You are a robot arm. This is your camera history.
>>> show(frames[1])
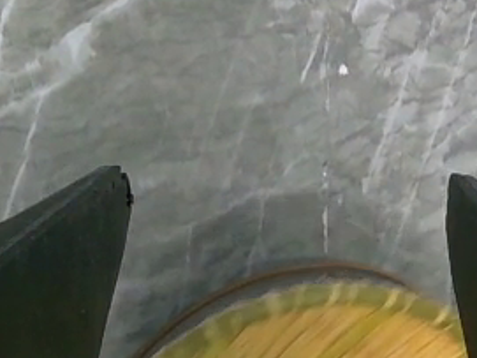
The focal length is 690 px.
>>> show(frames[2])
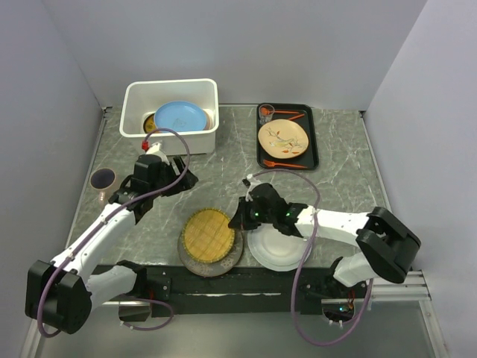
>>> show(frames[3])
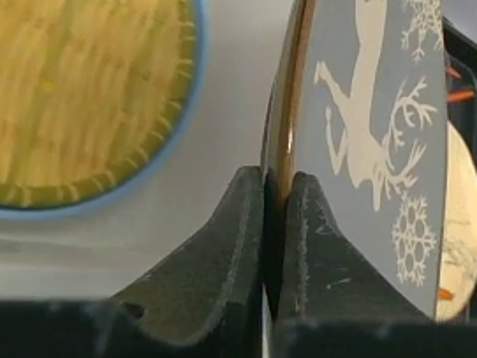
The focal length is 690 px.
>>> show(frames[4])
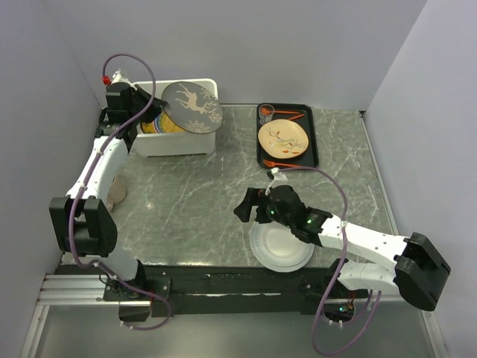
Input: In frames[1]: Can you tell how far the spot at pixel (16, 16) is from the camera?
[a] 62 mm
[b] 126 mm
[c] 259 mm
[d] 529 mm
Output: c
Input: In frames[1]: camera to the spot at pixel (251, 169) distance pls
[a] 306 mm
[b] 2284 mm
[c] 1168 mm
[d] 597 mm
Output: a
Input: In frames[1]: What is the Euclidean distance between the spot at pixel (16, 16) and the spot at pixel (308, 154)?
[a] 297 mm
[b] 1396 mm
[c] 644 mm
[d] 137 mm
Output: d
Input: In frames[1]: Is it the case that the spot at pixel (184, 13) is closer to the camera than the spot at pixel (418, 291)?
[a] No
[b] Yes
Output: b
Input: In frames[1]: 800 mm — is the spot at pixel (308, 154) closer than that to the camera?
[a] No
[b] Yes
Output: b
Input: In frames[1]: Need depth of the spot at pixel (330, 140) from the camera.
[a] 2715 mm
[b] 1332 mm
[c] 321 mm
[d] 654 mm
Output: c
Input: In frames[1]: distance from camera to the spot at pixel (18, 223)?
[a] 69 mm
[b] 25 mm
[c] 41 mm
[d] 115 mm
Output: d
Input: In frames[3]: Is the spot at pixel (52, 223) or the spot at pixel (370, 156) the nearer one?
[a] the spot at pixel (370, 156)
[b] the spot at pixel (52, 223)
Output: a
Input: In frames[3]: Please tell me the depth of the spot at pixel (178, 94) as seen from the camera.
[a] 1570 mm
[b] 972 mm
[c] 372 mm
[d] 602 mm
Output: c
